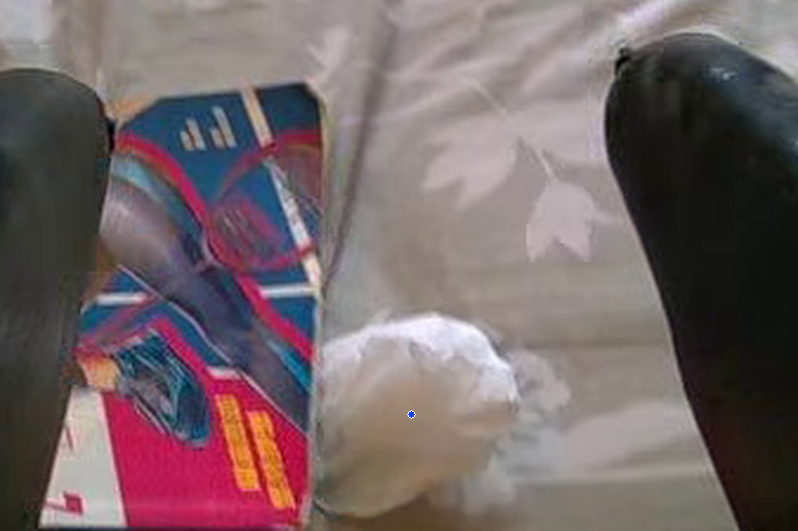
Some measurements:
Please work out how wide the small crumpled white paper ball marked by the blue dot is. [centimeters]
roughly 6.0 centimeters
